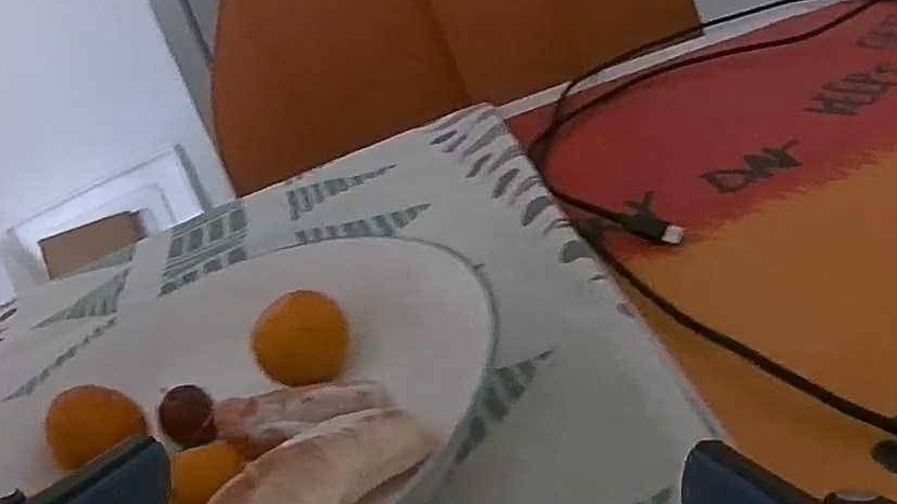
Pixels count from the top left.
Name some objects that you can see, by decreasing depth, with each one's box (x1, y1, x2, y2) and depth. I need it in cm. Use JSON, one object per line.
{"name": "orange fruit", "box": [249, 290, 350, 386], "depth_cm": 29.4}
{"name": "dark red fruit", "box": [158, 385, 217, 448], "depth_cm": 29.1}
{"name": "orange fruit", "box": [44, 385, 148, 473], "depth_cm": 27.7}
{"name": "peeled pomelo segment", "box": [214, 381, 394, 459], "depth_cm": 26.5}

